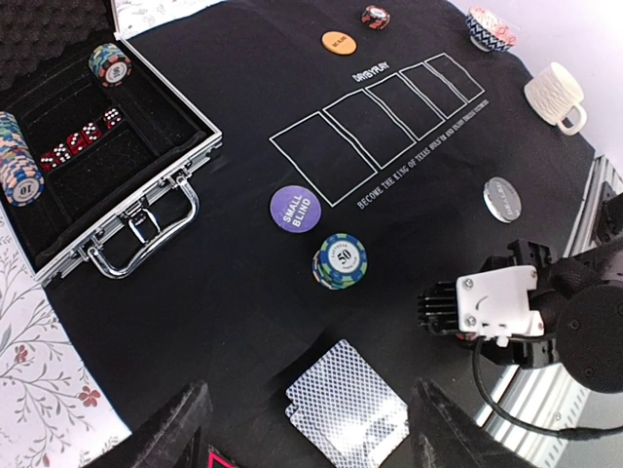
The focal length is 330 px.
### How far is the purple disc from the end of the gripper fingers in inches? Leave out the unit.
8.7

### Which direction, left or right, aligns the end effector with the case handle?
left

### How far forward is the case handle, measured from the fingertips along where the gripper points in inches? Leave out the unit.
5.2

